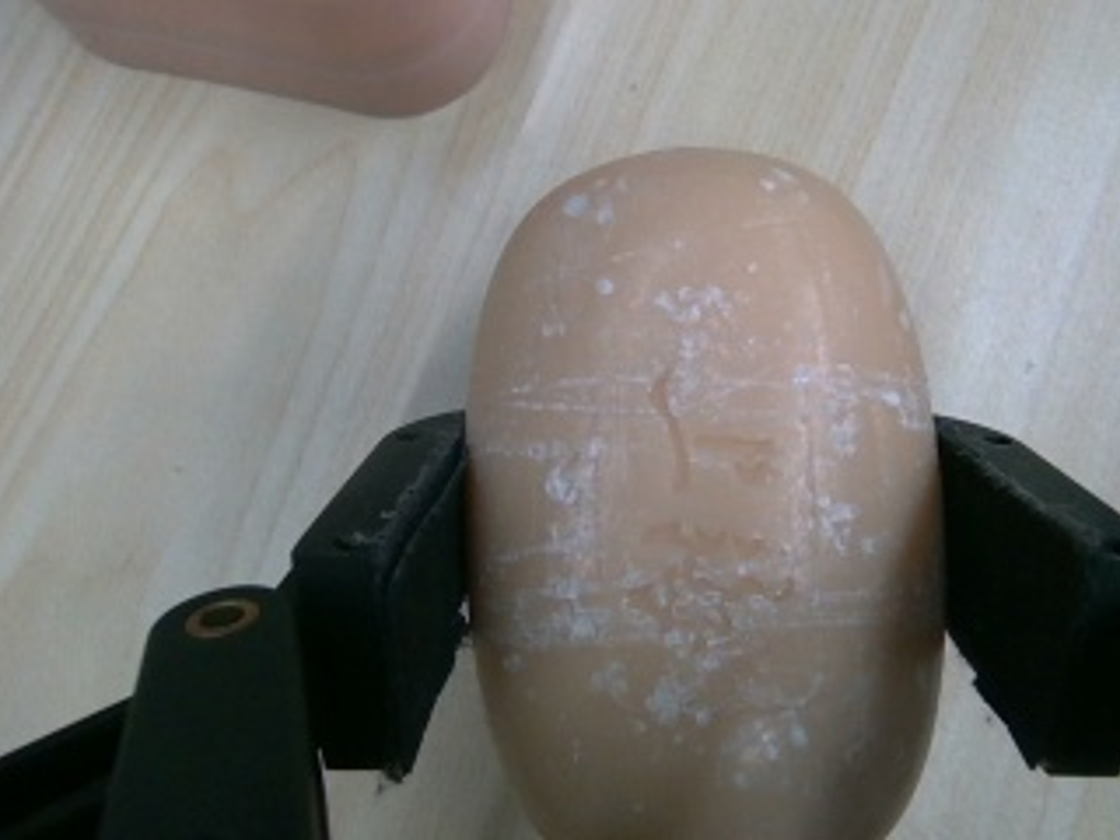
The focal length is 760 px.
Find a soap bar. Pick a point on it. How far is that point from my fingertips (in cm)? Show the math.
Where the fingertips would meet: pixel (691, 470), depth ≈ 11.4 cm
Soap bar: pixel (705, 488), depth ≈ 7.5 cm
Forward = object depth − fingertip depth = 7.5 − 11.4 = -3.9 cm
Right of the fingertips ≈ -0.2 cm
Down from the fingertips ≈ -0.1 cm
Straight-line distance = √(forward² + right² + down²) = √((-3.9)² + (-0.2)² + (-0.1)²) = 3.9 cm
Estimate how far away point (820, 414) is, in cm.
7.7
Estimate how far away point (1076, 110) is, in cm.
13.8
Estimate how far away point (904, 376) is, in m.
0.08
